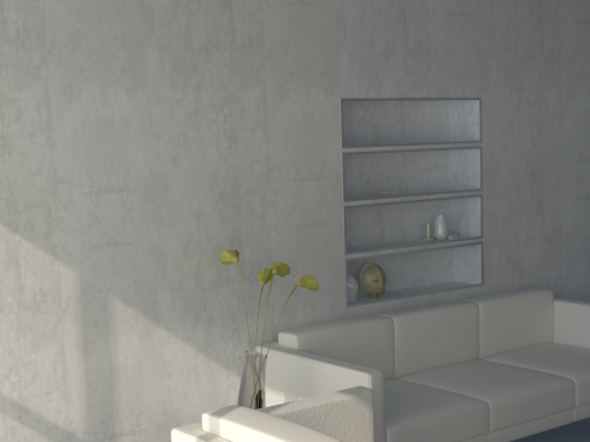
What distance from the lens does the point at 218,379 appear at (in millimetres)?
4675

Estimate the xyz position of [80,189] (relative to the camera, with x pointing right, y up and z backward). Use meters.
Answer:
(-0.84, 0.12, -4.26)

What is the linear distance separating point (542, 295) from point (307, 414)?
228 centimetres

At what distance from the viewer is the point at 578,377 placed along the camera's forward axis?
485 centimetres

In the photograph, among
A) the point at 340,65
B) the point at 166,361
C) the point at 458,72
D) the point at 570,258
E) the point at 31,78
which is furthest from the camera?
the point at 570,258

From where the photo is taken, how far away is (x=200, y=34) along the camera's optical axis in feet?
14.9

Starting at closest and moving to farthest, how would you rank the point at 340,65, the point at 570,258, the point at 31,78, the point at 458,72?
1. the point at 31,78
2. the point at 340,65
3. the point at 458,72
4. the point at 570,258

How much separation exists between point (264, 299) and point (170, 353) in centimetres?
51

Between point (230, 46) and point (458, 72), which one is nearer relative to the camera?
point (230, 46)

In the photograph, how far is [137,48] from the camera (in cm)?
437

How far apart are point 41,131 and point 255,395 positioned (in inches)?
51.5

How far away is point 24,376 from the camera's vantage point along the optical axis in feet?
13.6

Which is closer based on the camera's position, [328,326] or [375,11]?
[328,326]

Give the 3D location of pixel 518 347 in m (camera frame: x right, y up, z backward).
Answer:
(1.16, -0.66, -5.46)

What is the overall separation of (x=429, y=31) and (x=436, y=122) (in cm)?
55

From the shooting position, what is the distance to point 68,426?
427cm

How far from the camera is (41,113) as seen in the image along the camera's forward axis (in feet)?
13.6

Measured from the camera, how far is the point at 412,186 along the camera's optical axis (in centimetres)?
558

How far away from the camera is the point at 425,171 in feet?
18.5

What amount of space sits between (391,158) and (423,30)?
2.18 ft

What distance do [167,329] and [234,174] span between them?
28.7 inches

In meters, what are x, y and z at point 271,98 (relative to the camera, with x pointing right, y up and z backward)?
(-0.10, 0.54, -4.77)

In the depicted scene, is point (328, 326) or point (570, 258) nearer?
point (328, 326)
